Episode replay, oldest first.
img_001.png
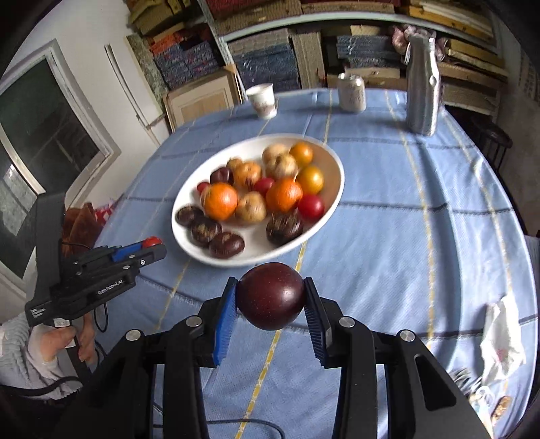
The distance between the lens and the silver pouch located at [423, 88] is 234 millimetres.
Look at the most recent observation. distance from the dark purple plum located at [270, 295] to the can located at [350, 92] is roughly 461 millimetres
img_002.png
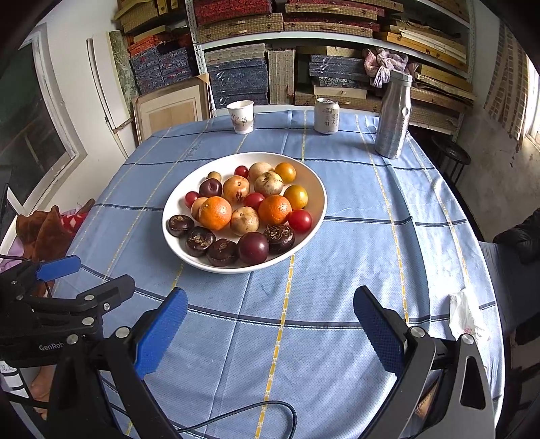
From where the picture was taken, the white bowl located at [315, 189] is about 318 millimetres away.
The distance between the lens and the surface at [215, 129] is 571 millimetres.
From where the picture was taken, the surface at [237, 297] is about 251 millimetres away.
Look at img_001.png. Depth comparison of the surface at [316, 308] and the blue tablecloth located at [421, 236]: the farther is the blue tablecloth located at [421, 236].
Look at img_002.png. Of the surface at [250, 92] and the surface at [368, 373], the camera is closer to the surface at [368, 373].
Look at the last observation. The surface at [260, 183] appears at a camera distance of 317 millimetres.
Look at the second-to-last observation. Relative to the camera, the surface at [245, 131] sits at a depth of 476 millimetres.
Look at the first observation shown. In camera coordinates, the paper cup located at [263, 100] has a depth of 446 millimetres.
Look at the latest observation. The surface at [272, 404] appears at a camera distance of 164 millimetres.
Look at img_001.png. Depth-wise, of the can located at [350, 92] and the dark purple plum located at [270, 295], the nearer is the dark purple plum.
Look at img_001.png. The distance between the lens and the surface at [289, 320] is 110 millimetres.
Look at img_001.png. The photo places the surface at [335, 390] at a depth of 143 millimetres.
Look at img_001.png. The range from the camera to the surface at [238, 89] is 1111 millimetres.
